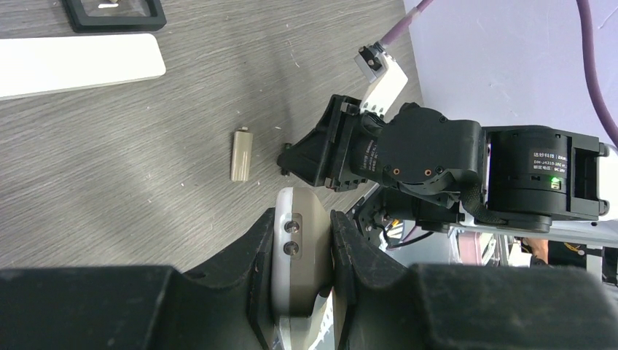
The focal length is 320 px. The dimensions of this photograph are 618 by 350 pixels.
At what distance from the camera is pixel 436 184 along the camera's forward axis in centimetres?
23.3

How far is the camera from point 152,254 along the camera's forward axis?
29.1 centimetres

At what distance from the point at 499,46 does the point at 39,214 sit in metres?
0.761

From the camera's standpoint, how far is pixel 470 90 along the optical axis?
0.697 m

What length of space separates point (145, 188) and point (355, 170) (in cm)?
20.3

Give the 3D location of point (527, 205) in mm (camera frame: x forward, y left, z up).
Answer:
(234, -163, -23)

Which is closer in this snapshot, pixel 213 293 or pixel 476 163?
pixel 213 293

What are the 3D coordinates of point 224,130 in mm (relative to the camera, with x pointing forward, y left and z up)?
(347, 94, 50)

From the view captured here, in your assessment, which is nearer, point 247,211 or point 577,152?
point 577,152

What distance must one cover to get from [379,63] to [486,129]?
11.9 cm

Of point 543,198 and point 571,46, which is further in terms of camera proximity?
point 571,46

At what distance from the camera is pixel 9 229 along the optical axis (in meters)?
0.220

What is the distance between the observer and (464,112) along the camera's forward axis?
0.726 metres

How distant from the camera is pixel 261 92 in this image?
0.385 m

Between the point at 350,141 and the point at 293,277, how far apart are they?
0.753 ft

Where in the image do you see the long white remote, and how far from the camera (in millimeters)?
[296,204], 116 millimeters

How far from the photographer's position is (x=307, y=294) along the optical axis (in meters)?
0.101

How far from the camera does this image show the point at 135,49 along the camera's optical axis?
260 mm
